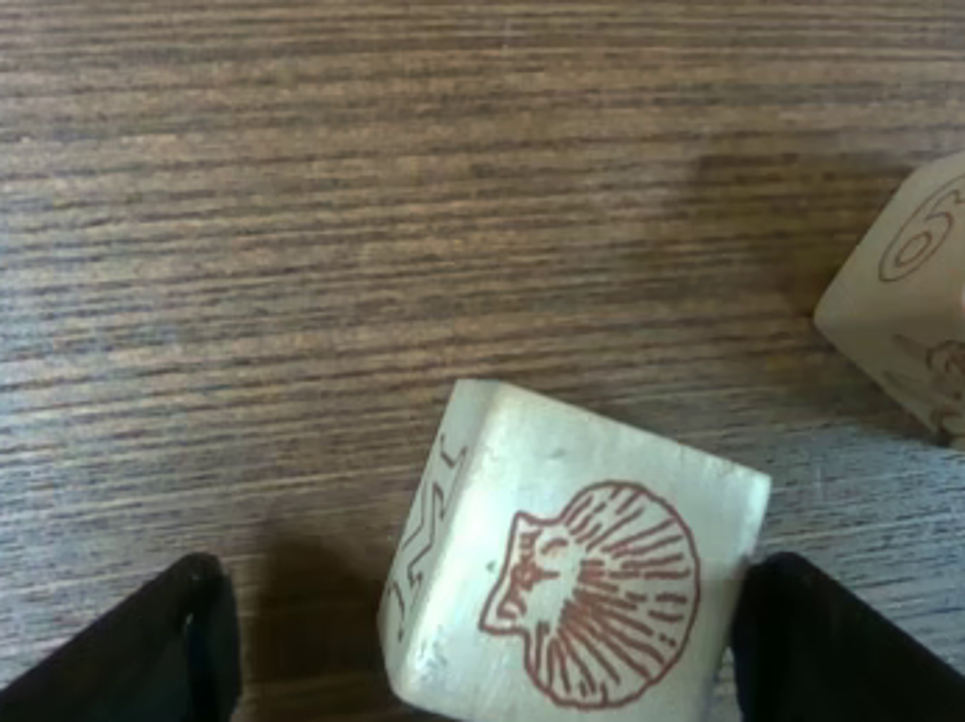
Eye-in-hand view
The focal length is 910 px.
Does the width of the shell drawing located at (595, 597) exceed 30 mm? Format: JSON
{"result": false}
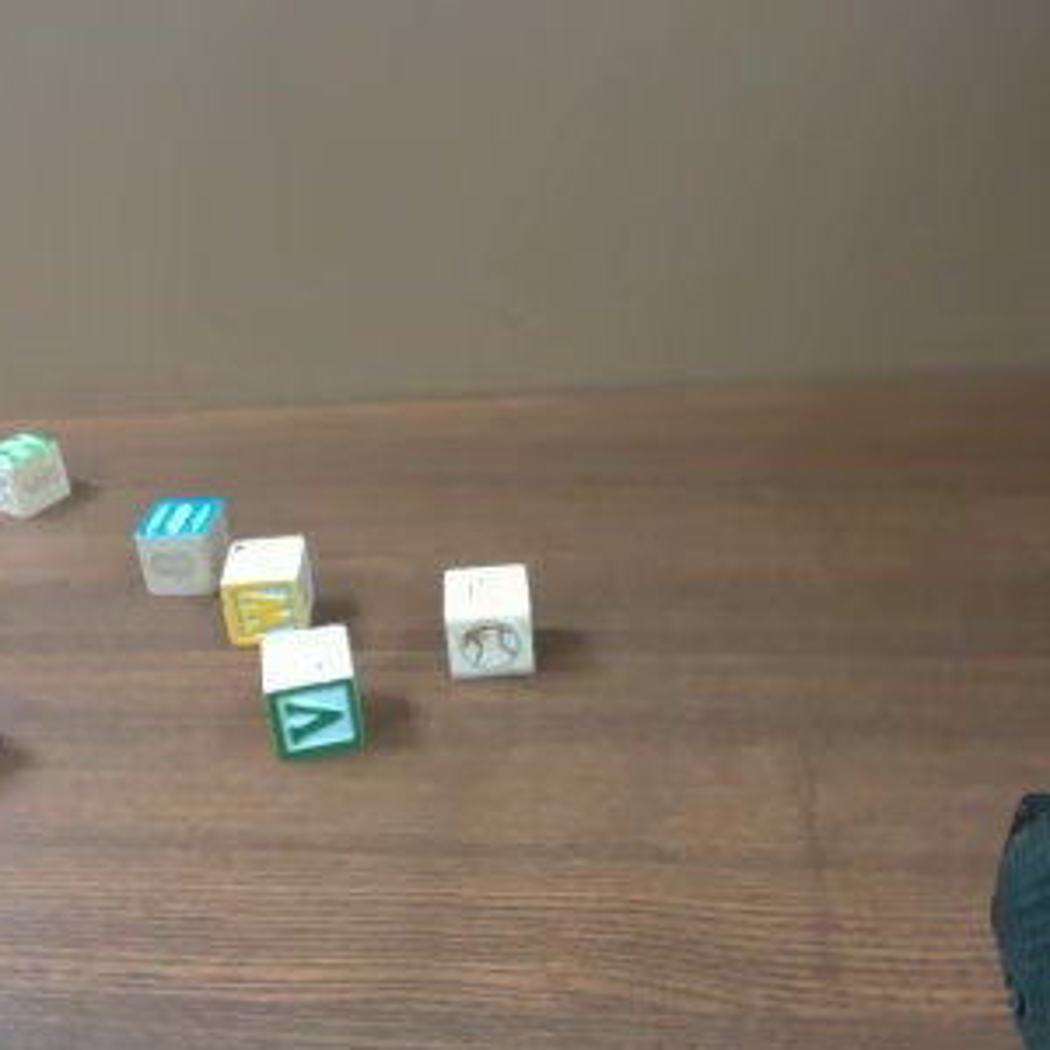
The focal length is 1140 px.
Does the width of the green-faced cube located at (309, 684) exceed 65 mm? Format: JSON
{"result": false}
